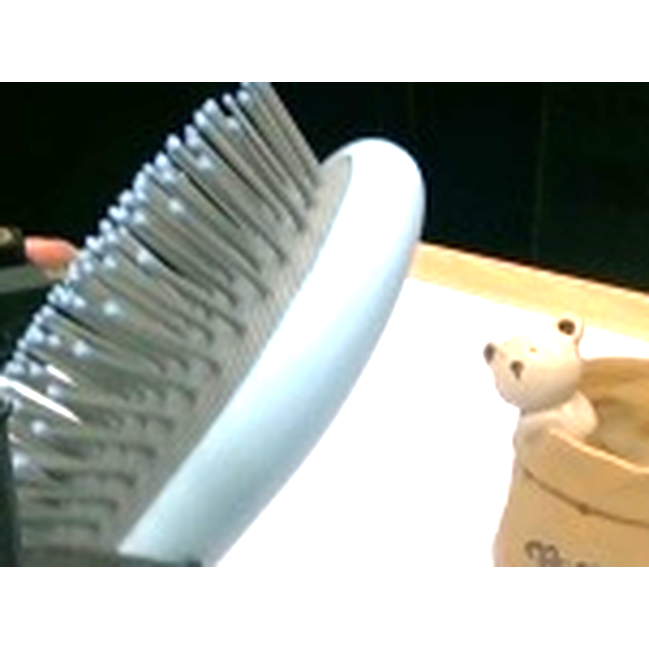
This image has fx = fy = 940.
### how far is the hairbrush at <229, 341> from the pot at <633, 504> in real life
0.5 feet.

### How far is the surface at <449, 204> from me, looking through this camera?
5.3 feet.

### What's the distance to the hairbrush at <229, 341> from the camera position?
0.4 feet.

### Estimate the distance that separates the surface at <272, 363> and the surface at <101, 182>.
4.3 feet.

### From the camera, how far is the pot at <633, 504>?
0.8 feet.

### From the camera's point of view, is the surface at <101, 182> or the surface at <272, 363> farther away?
The surface at <101, 182>.

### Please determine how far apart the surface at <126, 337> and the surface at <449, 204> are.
4.9 feet.

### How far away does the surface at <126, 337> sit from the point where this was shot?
0.5 feet.

